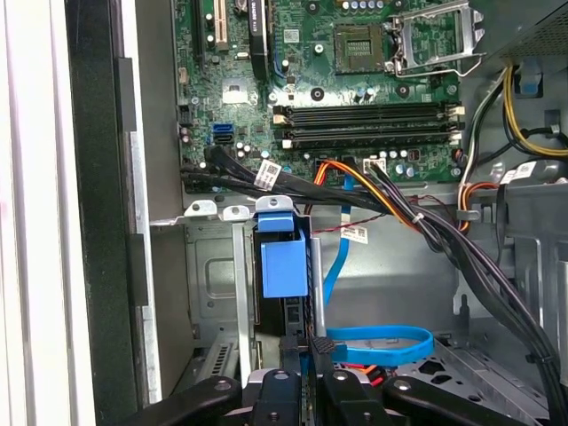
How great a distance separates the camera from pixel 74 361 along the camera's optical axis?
1.076 ft

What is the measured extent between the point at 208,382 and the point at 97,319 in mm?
67

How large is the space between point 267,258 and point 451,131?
214mm

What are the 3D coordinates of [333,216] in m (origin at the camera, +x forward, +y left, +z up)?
(0.277, -0.040, 0.002)

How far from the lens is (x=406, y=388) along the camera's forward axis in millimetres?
109

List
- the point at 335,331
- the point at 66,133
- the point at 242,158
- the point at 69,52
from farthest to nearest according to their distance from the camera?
the point at 66,133 > the point at 242,158 > the point at 335,331 > the point at 69,52

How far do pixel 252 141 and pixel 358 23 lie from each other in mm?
139

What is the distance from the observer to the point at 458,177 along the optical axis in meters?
0.309

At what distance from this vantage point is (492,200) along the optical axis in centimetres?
26.6

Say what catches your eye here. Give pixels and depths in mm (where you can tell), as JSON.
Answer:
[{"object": "disk", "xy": [281, 267], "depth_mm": 167}, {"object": "blue data cable", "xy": [382, 341]}]

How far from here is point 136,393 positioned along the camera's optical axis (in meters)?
0.150

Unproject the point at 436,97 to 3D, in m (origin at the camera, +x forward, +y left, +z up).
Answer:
(0.309, -0.136, 0.107)

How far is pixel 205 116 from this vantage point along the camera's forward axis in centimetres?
30.3

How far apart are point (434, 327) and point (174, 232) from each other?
253 mm

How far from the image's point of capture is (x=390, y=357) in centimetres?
16.2

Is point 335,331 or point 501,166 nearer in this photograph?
point 335,331

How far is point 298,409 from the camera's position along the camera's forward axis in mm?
94

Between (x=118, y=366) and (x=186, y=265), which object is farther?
(x=186, y=265)
